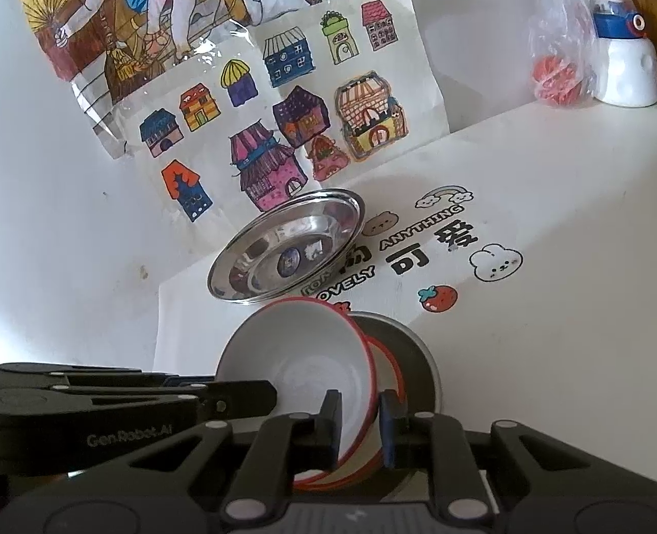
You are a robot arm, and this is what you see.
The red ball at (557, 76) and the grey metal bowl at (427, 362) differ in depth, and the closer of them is the grey metal bowl.
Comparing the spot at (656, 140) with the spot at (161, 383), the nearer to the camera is the spot at (161, 383).
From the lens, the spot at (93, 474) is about 5.5cm away.
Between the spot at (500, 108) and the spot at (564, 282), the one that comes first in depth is the spot at (564, 282).
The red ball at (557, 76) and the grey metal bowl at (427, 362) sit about 46.4cm from each other.
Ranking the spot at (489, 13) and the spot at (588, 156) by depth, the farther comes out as the spot at (489, 13).
